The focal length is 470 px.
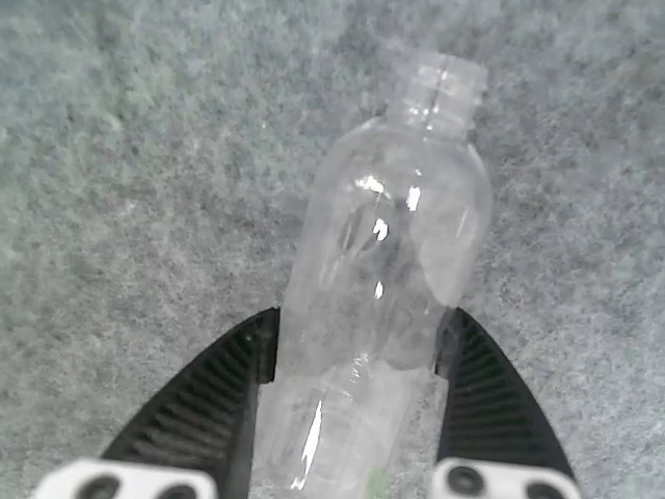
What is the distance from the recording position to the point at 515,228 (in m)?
0.136

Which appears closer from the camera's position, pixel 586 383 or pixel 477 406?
pixel 477 406

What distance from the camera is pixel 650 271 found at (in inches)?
5.71

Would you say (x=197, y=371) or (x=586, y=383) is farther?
(x=586, y=383)

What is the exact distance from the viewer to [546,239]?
138mm

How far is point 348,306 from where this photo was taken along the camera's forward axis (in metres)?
0.132

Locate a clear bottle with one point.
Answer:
(390, 218)

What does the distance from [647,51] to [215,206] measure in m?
0.118

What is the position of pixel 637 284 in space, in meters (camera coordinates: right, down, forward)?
(0.096, 0.011, 0.147)

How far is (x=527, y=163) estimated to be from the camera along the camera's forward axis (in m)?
0.128

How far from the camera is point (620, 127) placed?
0.413ft

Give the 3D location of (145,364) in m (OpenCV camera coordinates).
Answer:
(-0.056, 0.036, 0.145)

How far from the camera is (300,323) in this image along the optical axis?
135mm

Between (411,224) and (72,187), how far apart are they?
0.088 meters

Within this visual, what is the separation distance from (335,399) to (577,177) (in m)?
0.095

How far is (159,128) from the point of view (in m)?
0.118
